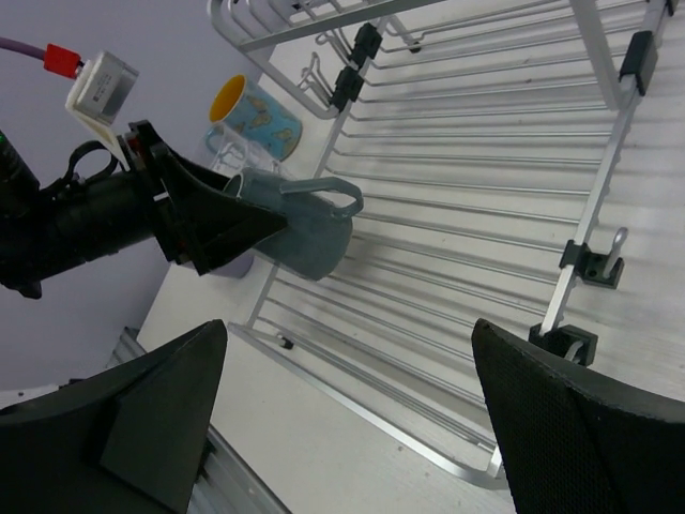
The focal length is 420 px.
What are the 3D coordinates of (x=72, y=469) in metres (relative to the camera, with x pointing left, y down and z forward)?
(0.045, 0.033, 0.067)

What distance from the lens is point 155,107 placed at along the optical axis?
2.432ft

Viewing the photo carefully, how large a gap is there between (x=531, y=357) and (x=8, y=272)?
13.78 inches

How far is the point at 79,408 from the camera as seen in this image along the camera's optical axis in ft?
0.22

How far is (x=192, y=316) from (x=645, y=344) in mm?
604

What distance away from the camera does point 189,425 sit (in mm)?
114

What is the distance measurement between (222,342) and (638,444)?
0.12m

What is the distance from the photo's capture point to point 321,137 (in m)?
0.61

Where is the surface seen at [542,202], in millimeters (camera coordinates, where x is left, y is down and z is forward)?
(-166, -53, 365)

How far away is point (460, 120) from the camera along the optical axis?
0.46m

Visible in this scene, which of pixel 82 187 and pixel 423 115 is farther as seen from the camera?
pixel 423 115

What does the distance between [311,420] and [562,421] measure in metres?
0.39

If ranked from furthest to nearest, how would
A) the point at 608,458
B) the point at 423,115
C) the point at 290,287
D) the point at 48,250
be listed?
1. the point at 290,287
2. the point at 423,115
3. the point at 48,250
4. the point at 608,458

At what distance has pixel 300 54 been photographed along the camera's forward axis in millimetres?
749

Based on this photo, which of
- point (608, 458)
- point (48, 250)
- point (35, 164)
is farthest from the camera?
point (35, 164)

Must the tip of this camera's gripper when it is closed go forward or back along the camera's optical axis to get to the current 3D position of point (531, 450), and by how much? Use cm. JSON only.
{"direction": "back", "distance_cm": 5.0}

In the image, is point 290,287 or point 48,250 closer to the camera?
point 48,250

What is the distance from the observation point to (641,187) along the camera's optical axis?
1.042ft

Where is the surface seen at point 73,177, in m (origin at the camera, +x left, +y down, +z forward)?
(0.204, -0.064, 0.306)

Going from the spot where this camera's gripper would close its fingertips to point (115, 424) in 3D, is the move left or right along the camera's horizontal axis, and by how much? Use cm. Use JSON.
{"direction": "left", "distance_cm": 4.3}

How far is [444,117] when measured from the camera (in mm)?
473

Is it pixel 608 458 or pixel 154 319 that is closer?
pixel 608 458

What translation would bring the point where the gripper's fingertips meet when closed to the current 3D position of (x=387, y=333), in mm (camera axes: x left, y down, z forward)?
(-38, 52, 271)

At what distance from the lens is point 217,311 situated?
0.63 meters

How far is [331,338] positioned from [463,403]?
0.552ft

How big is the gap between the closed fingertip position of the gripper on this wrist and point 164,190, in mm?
201

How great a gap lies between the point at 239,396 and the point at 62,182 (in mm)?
330
